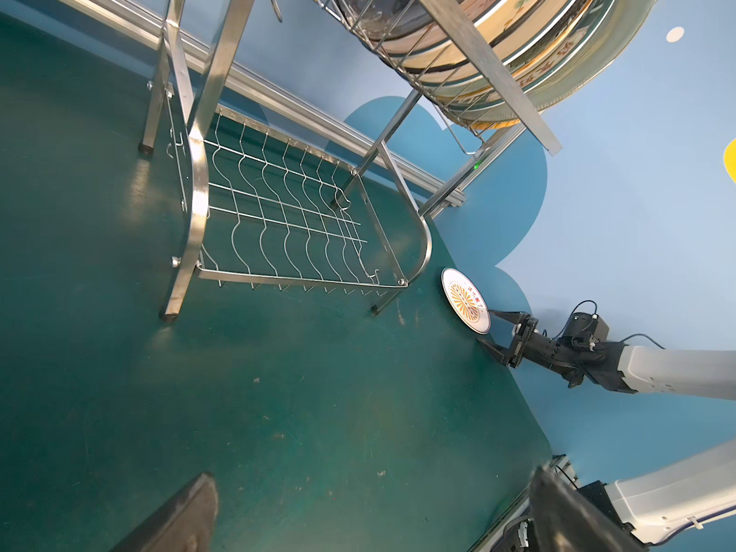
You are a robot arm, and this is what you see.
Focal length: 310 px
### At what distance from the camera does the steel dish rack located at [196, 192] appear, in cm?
Close to 23.3 cm.

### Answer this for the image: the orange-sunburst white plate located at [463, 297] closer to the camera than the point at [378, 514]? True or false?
False.

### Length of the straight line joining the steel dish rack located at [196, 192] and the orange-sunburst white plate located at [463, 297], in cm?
The distance is about 62.7 cm.

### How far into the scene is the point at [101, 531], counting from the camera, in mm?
206 mm or so.

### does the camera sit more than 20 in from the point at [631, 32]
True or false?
False.

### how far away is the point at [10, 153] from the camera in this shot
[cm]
Roughly 29.7 cm from the viewpoint.

